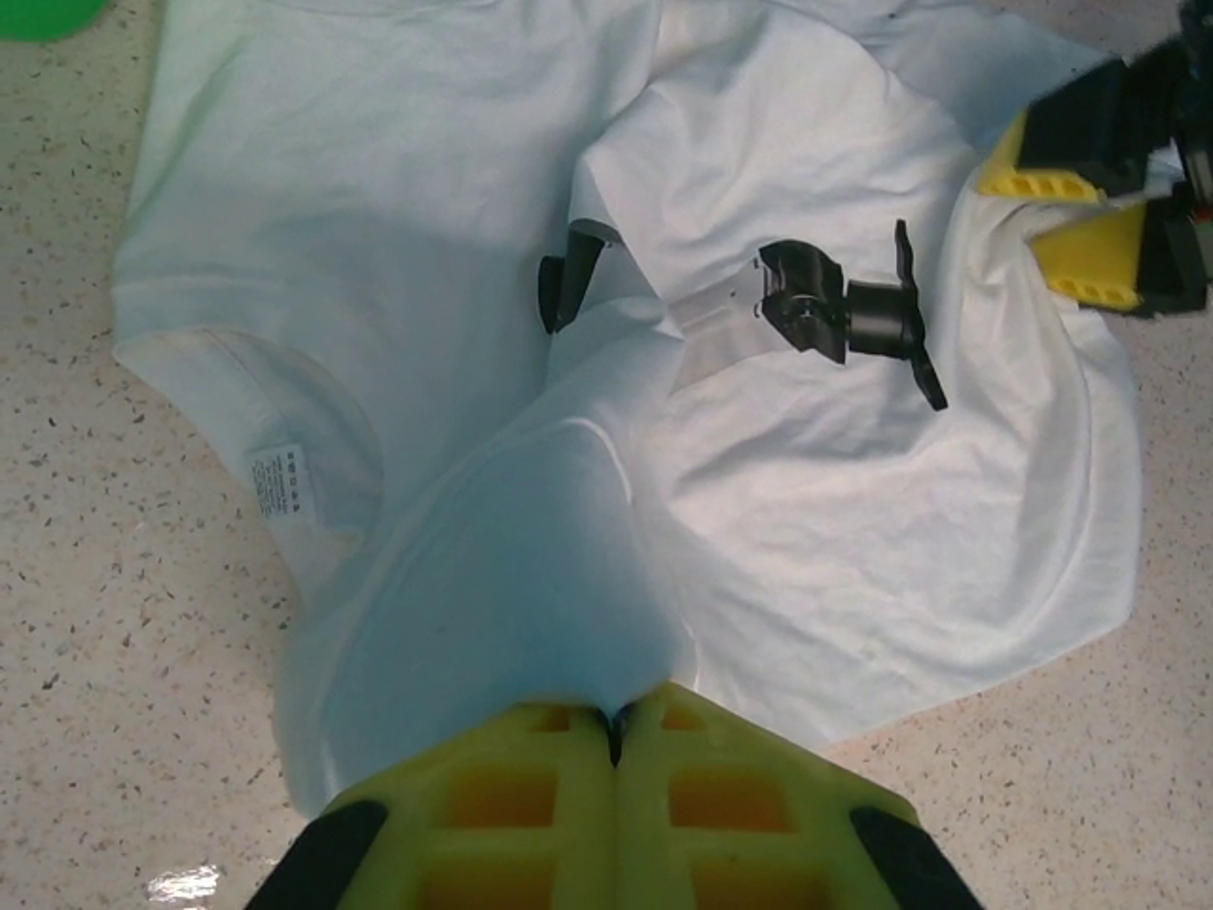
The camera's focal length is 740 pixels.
[request] The care label width?
[reply] approx. 20 mm
[request] I want to know how far the care label is from the camera.
[reply] approx. 289 mm
[request] Depth to the white cloth, please.
[reply] approx. 324 mm
